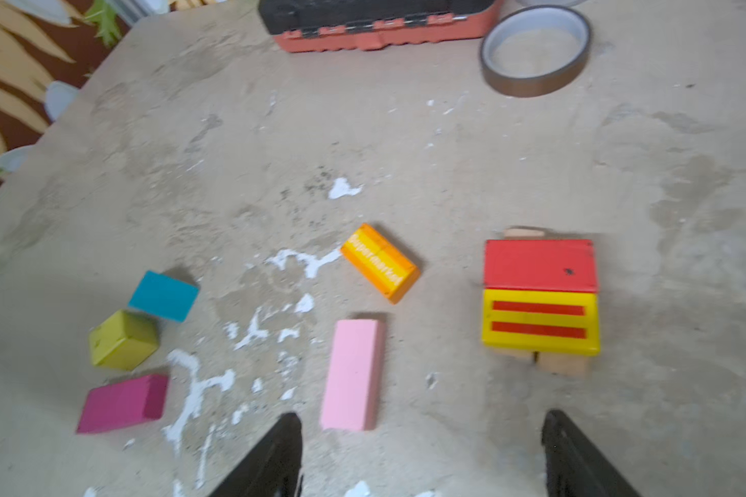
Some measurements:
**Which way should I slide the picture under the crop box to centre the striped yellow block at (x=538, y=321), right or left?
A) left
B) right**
A

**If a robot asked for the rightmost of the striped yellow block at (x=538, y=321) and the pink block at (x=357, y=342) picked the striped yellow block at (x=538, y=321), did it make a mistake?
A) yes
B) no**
B

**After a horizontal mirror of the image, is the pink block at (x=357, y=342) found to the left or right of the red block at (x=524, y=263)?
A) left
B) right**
B

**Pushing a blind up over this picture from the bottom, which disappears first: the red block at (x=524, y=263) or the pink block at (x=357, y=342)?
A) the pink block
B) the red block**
A

